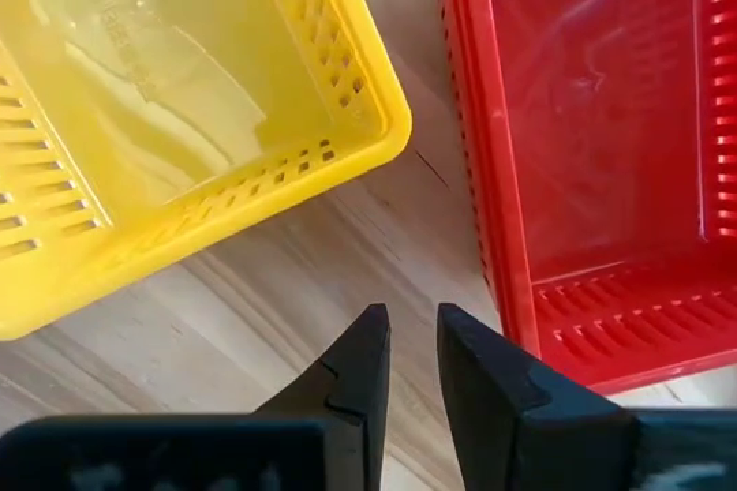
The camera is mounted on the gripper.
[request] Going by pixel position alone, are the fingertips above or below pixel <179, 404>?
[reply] above
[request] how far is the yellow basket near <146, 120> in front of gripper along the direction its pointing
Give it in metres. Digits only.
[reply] 0.073
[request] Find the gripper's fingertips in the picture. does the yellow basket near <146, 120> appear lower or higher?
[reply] higher
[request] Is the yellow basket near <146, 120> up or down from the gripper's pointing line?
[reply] up
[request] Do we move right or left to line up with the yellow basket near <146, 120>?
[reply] left
